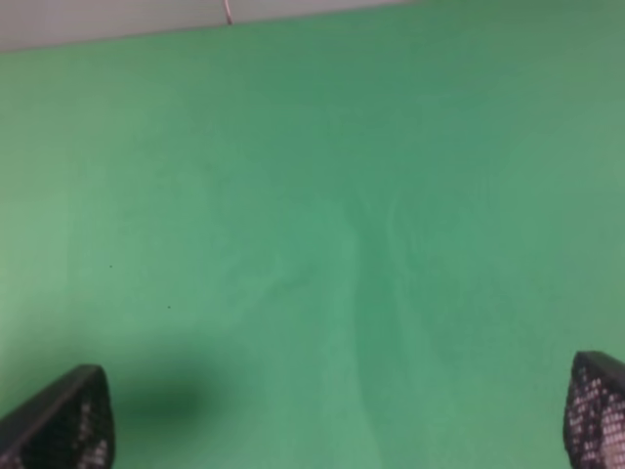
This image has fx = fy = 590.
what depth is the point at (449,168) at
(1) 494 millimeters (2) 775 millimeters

(1)

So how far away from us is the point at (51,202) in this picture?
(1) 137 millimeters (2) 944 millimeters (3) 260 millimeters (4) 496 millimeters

(4)

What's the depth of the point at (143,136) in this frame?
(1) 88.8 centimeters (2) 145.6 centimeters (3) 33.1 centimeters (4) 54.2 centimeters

(4)

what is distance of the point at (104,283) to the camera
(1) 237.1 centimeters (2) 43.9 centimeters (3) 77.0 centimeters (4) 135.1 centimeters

(2)

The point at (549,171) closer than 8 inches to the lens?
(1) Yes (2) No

(2)

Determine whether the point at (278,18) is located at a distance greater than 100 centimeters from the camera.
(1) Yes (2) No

(2)

